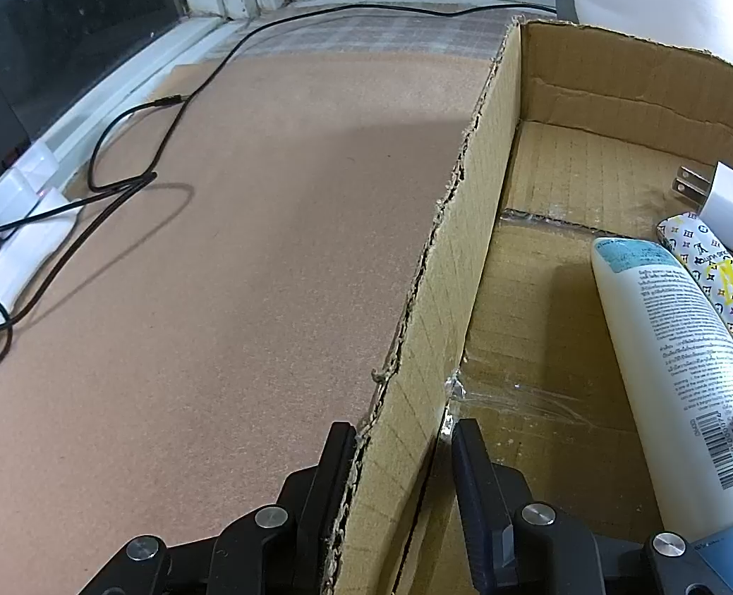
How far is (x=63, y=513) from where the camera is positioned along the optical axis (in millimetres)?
131

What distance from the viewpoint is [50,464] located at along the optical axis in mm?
144

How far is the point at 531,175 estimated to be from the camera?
183 mm

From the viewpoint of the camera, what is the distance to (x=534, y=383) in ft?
0.430

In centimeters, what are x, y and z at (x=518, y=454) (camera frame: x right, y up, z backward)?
(4.5, -4.7, -11.9)

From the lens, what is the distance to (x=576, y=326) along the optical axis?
0.140 m

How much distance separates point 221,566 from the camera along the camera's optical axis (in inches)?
2.45

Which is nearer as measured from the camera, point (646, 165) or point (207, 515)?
point (207, 515)

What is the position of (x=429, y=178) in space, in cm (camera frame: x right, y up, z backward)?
(2.9, 5.6, -19.8)

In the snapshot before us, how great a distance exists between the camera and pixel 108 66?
0.326m

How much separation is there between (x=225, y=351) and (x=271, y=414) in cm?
3.4

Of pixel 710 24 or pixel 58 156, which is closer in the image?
pixel 710 24

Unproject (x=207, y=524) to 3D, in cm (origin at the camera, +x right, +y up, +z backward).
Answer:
(-5.5, -7.5, -12.4)

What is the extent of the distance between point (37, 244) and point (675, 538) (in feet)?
1.004

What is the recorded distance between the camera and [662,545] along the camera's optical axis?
5.6cm

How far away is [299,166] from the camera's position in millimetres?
219

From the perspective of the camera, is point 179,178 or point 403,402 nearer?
point 403,402

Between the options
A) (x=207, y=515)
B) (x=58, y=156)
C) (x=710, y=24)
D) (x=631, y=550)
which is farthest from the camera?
(x=58, y=156)

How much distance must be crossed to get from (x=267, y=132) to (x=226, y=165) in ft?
0.108

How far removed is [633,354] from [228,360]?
140 mm

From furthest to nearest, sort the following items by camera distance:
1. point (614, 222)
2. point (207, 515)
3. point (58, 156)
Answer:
1. point (58, 156)
2. point (614, 222)
3. point (207, 515)

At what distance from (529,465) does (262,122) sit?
9.45 inches

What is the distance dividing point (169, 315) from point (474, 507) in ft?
0.491
